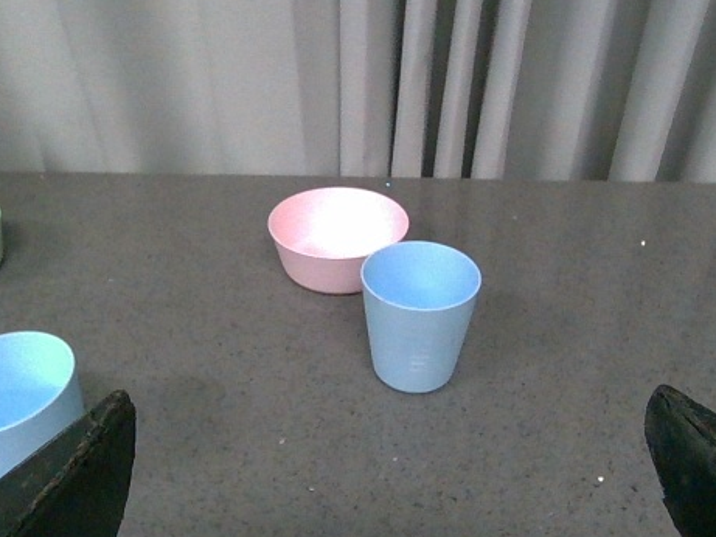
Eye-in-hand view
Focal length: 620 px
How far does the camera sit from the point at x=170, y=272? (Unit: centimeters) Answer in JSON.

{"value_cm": 53.7}

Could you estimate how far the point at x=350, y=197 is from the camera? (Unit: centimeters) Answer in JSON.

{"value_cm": 57.4}

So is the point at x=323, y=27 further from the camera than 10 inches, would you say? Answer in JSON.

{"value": true}

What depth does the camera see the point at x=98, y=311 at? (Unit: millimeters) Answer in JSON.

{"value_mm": 491}

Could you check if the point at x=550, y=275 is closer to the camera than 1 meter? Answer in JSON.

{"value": true}

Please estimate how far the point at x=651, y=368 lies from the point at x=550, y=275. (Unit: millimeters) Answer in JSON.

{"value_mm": 123}

